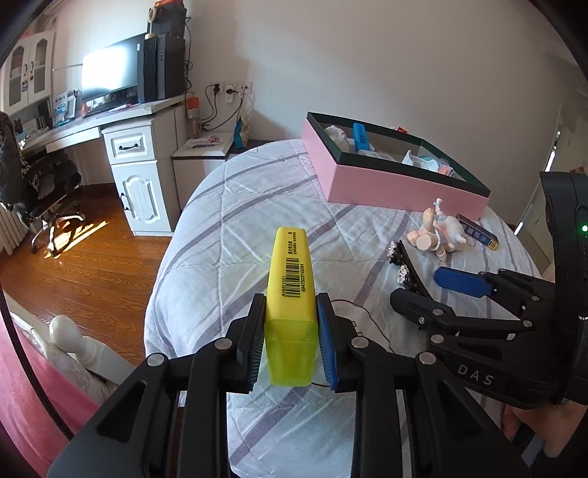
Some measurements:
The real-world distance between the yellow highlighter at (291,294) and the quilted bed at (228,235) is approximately 9 centimeters.
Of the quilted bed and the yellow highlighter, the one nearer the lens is the yellow highlighter.
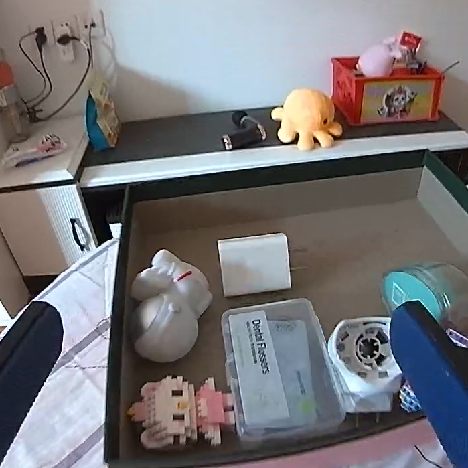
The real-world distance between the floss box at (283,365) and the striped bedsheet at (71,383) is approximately 14 centimeters.
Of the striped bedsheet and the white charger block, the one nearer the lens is the striped bedsheet.
